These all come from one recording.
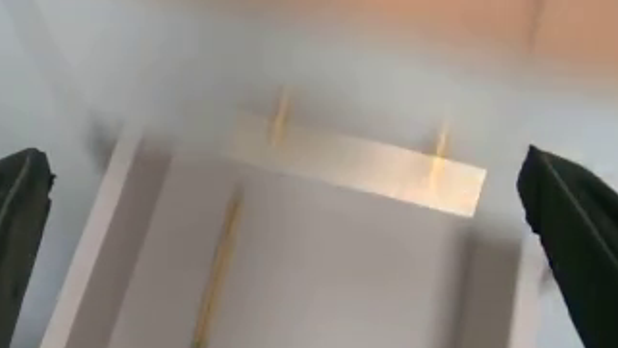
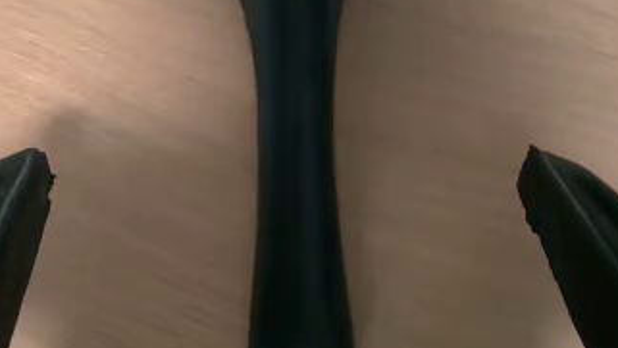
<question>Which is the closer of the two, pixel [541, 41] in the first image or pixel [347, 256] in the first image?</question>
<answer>Pixel [541, 41] in the first image, I think.</answer>
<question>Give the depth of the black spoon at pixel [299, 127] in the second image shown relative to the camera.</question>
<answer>I'd estimate 14.4 cm.</answer>
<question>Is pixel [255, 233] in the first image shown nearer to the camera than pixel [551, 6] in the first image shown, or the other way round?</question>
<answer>Pixel [551, 6] in the first image shown, I think.</answer>
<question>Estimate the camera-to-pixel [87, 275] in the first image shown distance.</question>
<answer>47.6 cm.</answer>
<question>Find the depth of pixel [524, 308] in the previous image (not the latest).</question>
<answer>I'd estimate 50.4 cm.</answer>
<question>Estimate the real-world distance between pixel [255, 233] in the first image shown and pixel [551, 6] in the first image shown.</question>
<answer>Estimated: 42.6 cm.</answer>
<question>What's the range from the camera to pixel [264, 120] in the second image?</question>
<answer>Depth: 14.6 cm.</answer>
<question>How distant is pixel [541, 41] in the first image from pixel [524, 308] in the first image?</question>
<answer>Around 30.4 cm, point to point.</answer>
